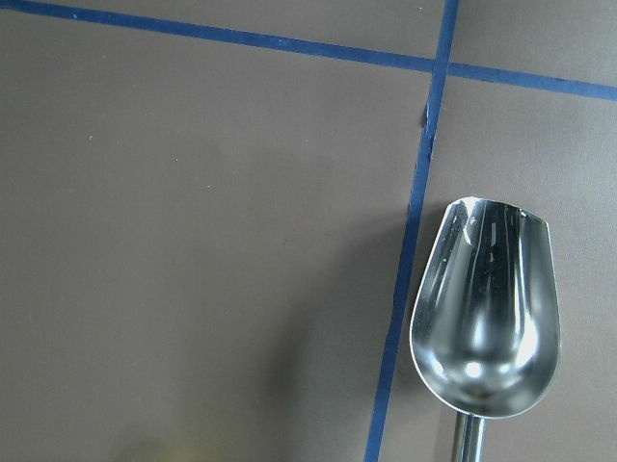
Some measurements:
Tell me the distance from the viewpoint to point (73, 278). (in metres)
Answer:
0.348 metres
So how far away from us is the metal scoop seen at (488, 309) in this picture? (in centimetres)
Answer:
30.8 centimetres
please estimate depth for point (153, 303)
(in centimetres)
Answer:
34.4 centimetres
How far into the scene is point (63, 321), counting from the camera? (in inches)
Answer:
13.7 inches
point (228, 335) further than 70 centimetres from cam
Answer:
no
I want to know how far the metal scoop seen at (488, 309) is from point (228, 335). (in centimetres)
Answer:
19.0 centimetres
